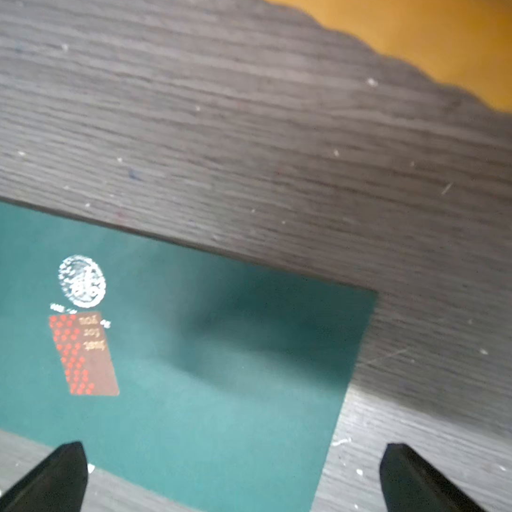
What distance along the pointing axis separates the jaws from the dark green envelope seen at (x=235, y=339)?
~1.4 in
